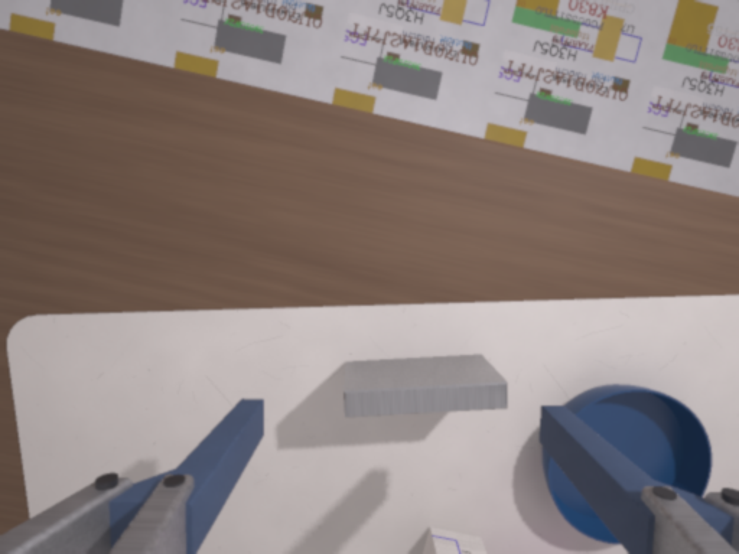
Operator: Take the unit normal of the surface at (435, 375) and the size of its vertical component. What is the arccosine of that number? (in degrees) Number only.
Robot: 90
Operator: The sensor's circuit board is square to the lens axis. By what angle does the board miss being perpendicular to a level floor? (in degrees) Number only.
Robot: 83
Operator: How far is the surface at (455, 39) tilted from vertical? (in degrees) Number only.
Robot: 90
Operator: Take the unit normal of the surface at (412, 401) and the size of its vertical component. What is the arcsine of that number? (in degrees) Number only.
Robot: 90
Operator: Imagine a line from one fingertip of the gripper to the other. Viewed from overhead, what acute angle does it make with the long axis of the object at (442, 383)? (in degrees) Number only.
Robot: 4
